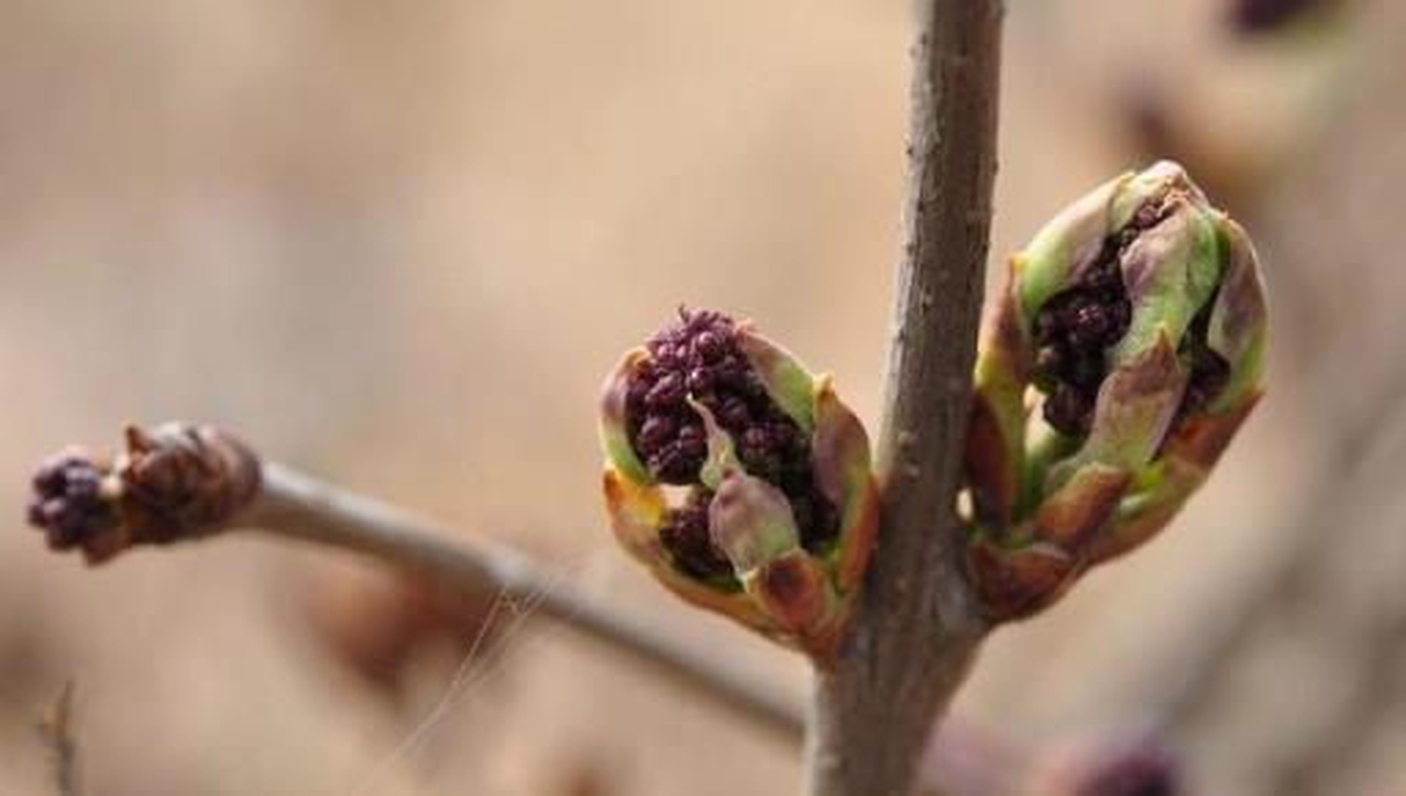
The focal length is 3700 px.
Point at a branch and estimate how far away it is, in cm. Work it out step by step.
Position in the image: (355, 522)
Endpoints: (53, 457), (800, 715)
Size in pixels = sqrt((800 - 53)^2 + (715 - 457)^2) = 790 px
True size ≈ 3.3 cm
Distance = focal length * true size / size in pixels = 3700 * 3.3 / 790 = 15.5 cm
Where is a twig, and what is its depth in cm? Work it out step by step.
Position in the image: (503, 575)
Endpoints: (262, 487), (800, 717)
Size in pixels = sqrt((800 - 262)^2 + (717 - 487)^2) = 585 px
True size ≈ 2.6 cm
Distance = focal length * true size / size in pixels = 3700 * 2.6 / 585 = 16.4 cm
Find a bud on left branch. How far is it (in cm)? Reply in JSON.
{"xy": [144, 489], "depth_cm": 15.3}
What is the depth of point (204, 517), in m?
0.154
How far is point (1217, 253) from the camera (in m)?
0.143
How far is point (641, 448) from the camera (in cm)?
14.4
